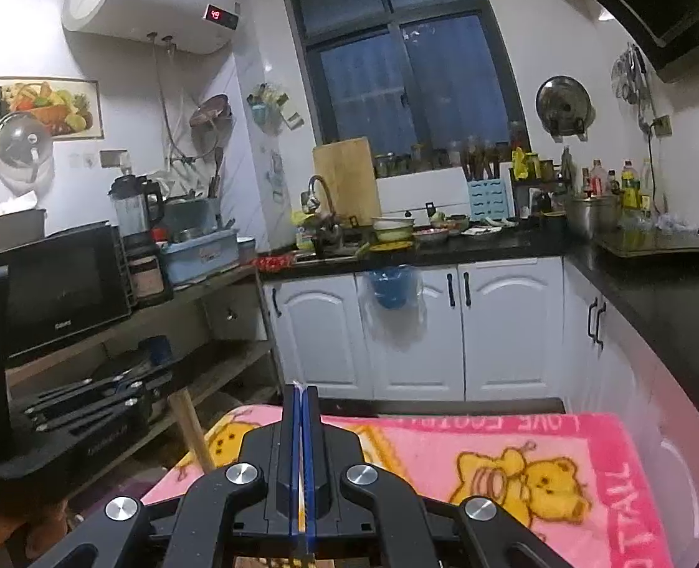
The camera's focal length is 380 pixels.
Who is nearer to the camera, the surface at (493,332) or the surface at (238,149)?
surface at (493,332)
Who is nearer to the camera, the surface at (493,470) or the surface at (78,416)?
surface at (78,416)
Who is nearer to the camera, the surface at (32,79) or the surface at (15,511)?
surface at (15,511)
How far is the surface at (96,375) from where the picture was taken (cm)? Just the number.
100.5
